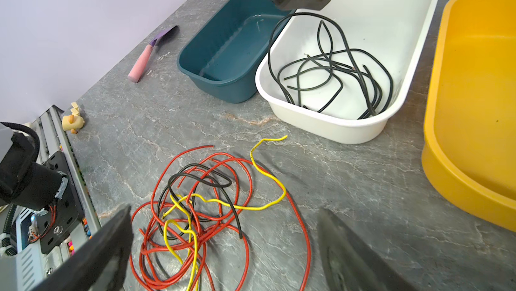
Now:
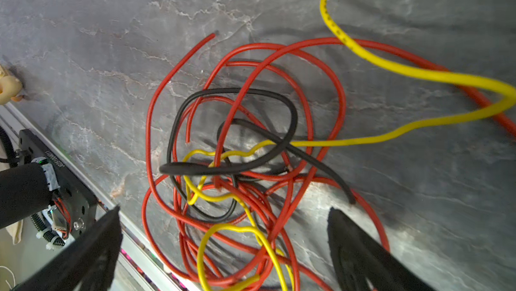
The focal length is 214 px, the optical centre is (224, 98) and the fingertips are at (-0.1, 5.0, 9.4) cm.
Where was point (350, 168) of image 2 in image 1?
[245, 225]
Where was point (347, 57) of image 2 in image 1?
[258, 175]
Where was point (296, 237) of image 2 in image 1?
[209, 259]
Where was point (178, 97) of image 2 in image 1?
[181, 167]
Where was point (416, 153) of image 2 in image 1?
[271, 223]
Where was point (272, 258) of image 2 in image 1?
[195, 253]
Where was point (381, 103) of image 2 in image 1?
[264, 197]
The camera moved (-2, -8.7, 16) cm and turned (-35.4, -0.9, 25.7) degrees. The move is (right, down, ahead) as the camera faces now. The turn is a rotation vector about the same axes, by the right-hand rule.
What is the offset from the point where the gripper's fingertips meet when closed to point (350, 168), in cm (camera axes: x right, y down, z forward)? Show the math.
Same point in image 1: (245, 225)
Lens distortion: small, but non-square pixels can throw off triangulation
Estimated depth: about 11.8 cm
Right of the camera: about 7.0 cm
Down from the camera: about 3.6 cm
Offset = (right, down, depth) - fingertips = (7.0, 3.6, 11.8) - (-0.1, 5.0, 9.4) = (7.1, -1.4, 2.4) cm
Between the fingers? no
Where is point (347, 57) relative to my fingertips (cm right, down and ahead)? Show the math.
Same point in image 1: (258, 175)
Lens distortion: small
With the camera's turn undone = (258, 175) rotated by (35.4, 0.9, -25.7) degrees = (261, 19)
Shift in x = 261 - 347 = -86 px
Pixels from centre = 261 - 224 = 37 px
Depth = (focal length * move right - pixels from centre * move ahead) / shift = (214 * (-2) - 37 * 16) / (-86) = (-428 - 592) / (-86) = -1020 / (-86) = 11.9 cm
Right of the camera: about 6.9 cm
Down from the camera: about -2.1 cm
Offset = (right, down, depth) - fingertips = (6.9, -2.1, 11.9) - (-0.1, 5.0, 9.4) = (7.0, -7.1, 2.5) cm
Between the fingers? no
